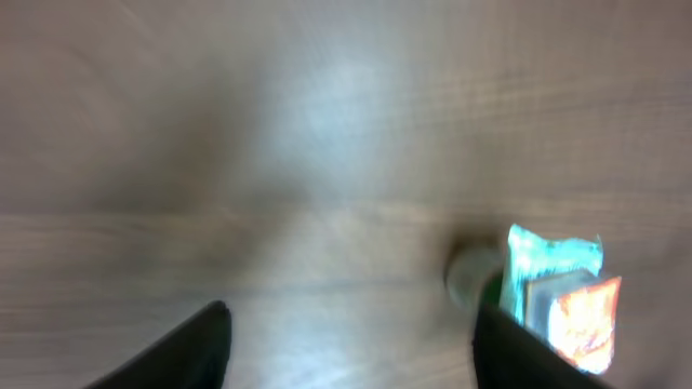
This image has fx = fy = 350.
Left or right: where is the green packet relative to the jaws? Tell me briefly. Right, as far as I can tell.
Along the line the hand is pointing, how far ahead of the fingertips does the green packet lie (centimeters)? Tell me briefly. Estimated 13cm.
